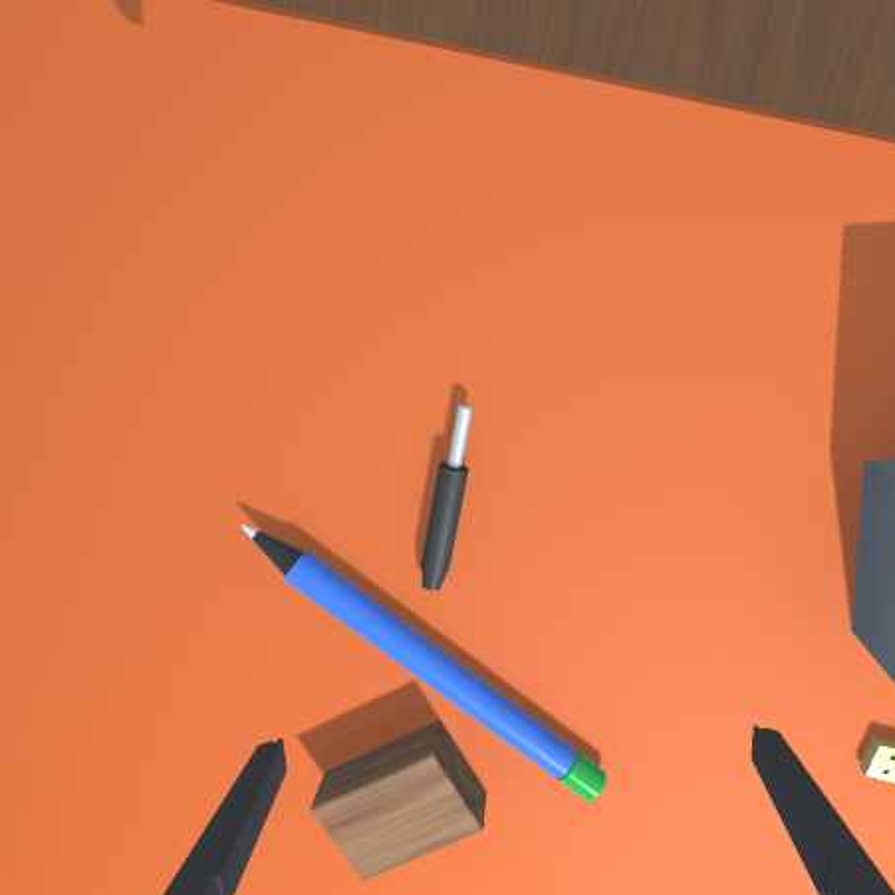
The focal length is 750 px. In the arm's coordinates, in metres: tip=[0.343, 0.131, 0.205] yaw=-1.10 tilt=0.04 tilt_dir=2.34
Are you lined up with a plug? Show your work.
Plug: pixel (445, 507)
Spot straight below the gripper: (526, 502)
Offset right in the image ≈ -0.023 m
Offset up in the image ≈ 0.002 m
Image right, in the arm's axes = (cos(yaw), sin(yaw)) = (cos(-1.10), sin(-1.10)) = (0.454, -0.891)
Image up, in the arm's axes = (-sin(yaw), cos(yaw)) = (0.891, 0.454)
Move = offset right * image right + offset up * image up = -0.023 * (0.454, -0.891) + 0.002 * (0.891, 0.454) = (-0.009, 0.021) m
Goal = tip + move = (0.343, 0.131) + (-0.009, 0.021) = (0.334, 0.152) m
Length of the move = sqrt((-0.009)^2 + 0.021^2) = 0.023 m
Lined up (within 0.02 m)? 0.023 >= 0.02, so no
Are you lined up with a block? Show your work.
Block: pixel (401, 800)
Spot straight below the gripper: (526, 502)
Offset right in the image ≈ -0.039 m
Offset up in the image ≈ -0.090 m
Image right, in the arm's axes = (cos(yaw), sin(yaw)) = (cos(-1.10), sin(-1.10)) = (0.454, -0.891)
Image up, in the arm's axes = (-sin(yaw), cos(yaw)) = (0.891, 0.454)
Move = offset right * image right + offset up * image up = -0.039 * (0.454, -0.891) + (-0.090) * (0.891, 0.454) = (-0.098, -0.006) m
Goal = tip + move = (0.343, 0.131) + (-0.098, -0.006) = (0.245, 0.125) m
Length of the move = sqrt((-0.098)^2 + (-0.006)^2) = 0.098 m
Lined up (within 0.02 m)? 0.098 >= 0.02, so no
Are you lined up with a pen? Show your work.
Pen: pixel (431, 665)
Spot straight below the gripper: (526, 502)
Offset right in the image ≈ -0.029 m
Offset up in the image ≈ -0.048 m
Image right, in the arm's axes = (cos(yaw), sin(yaw)) = (cos(-1.10), sin(-1.10)) = (0.454, -0.891)
Image up, in the arm's axes = (-sin(yaw), cos(yaw)) = (0.891, 0.454)
Move = offset right * image right + offset up * image up = -0.029 * (0.454, -0.891) + (-0.048) * (0.891, 0.454) = (-0.056, 0.004) m
Goal = tip + move = (0.343, 0.131) + (-0.056, 0.004) = (0.287, 0.135) m
Length of the move = sqrt((-0.056)^2 + 0.004^2) = 0.056 m
Lined up (within 0.02 m)? 0.056 >= 0.02, so no
